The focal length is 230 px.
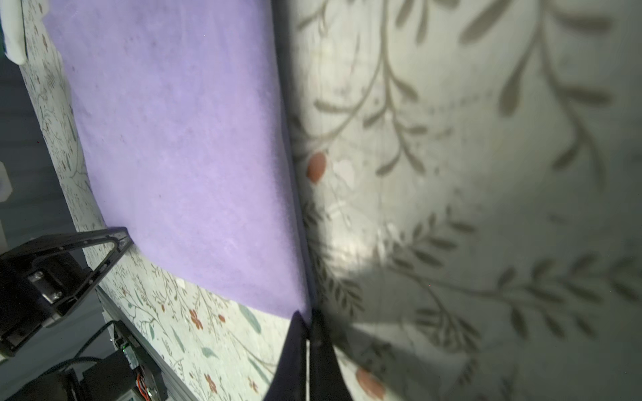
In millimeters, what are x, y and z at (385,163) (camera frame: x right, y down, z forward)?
(21, -8, 63)

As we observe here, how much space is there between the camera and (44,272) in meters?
0.188

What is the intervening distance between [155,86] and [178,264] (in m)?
0.118

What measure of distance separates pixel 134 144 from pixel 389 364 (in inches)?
6.40

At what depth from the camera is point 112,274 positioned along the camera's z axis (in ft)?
1.200

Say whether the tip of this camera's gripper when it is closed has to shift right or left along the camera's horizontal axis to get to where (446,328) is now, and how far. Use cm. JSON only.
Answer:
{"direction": "right", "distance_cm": 4.0}

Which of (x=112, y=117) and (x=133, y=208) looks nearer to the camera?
(x=112, y=117)

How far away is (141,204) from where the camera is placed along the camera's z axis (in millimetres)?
165

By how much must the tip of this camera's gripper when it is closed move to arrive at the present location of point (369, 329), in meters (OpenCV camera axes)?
(0.023, -0.006, -0.014)

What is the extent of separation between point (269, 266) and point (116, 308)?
0.511 meters

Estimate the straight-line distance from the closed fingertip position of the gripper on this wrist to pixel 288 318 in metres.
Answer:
0.011

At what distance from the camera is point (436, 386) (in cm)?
7.0

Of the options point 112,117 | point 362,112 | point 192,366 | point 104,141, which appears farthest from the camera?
point 192,366

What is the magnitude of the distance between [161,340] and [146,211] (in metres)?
0.191

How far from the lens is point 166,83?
9.1cm

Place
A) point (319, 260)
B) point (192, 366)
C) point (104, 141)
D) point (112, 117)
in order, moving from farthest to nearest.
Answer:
point (192, 366) → point (104, 141) → point (112, 117) → point (319, 260)

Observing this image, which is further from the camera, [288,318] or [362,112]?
[288,318]

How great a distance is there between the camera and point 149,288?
0.243m

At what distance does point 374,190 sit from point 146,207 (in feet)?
0.538

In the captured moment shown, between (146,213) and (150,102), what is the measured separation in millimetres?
94

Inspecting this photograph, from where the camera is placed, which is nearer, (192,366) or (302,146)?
(302,146)

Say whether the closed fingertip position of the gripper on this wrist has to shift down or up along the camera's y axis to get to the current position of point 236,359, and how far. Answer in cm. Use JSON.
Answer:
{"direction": "down", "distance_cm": 5.5}

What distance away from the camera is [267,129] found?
77 mm

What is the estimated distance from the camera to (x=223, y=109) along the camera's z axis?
0.258 ft

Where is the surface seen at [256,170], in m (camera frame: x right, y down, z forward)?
(-0.020, -0.009, 0.084)

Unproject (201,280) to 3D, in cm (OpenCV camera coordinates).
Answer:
(-7.1, 5.3, 14.8)

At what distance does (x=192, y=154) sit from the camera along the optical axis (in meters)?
0.095
